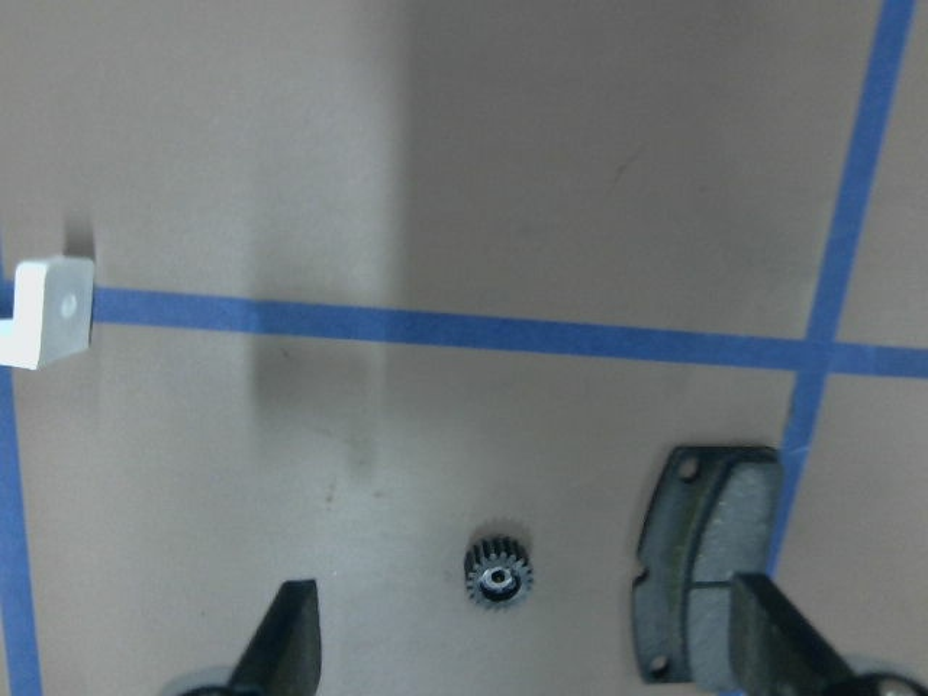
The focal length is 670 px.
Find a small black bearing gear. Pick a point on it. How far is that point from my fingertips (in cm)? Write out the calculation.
Where the fingertips would meet: at (520, 591), depth ≈ 16.0 cm
Small black bearing gear: at (498, 569), depth ≈ 21.2 cm
Ahead = object depth − fingertip depth = 21.2 − 16.0 = 5.2 cm
Right of the fingertips ≈ -0.3 cm
Down from the fingertips ≈ 1.2 cm
Total distance = √(ahead² + right² + down²) = √(5.2² + (-0.3)² + 1.2²) = 5.3 cm
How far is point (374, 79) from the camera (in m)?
0.177
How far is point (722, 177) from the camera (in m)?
0.193
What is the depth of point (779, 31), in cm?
18.3
